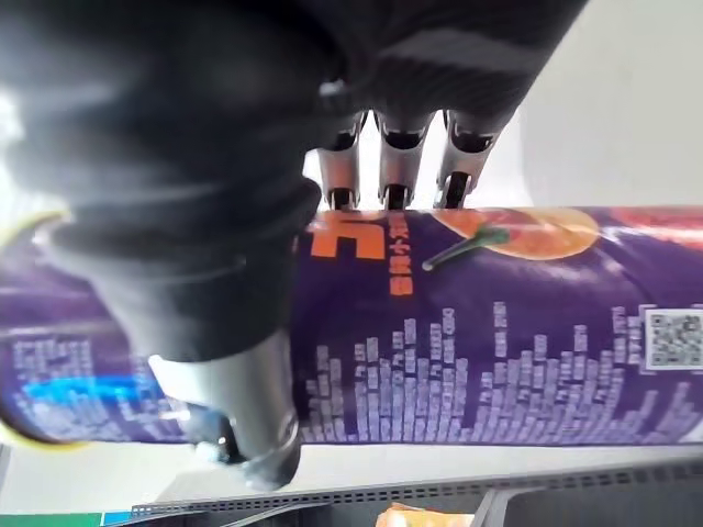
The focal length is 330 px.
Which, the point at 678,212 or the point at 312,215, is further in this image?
the point at 678,212

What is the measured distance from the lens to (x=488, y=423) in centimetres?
9.2

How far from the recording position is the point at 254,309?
6.1 cm

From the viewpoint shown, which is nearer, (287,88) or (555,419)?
(287,88)

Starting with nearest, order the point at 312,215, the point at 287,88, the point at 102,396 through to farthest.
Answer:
the point at 287,88, the point at 312,215, the point at 102,396

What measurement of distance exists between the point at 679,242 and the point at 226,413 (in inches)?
4.92

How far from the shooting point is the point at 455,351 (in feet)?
0.281

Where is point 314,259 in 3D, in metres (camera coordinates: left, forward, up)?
(0.008, 0.093, 0.005)

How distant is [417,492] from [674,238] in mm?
646

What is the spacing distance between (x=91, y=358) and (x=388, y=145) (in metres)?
0.112

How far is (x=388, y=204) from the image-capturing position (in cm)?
14.8

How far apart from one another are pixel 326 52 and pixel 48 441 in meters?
0.129

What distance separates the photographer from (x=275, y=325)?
0.219 ft

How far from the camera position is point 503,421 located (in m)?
0.091

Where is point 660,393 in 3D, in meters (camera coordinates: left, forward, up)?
(-0.083, 0.085, -0.031)

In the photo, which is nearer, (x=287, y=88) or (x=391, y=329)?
(x=287, y=88)

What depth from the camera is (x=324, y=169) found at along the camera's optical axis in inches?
5.11

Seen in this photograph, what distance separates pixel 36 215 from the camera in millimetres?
100

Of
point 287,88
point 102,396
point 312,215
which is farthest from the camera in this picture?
point 102,396

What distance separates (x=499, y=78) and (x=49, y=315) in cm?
12.1

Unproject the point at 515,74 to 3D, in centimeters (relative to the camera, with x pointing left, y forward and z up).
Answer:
(-3.4, 6.5, 4.0)

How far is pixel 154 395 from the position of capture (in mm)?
90

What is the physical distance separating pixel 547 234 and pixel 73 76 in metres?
0.107
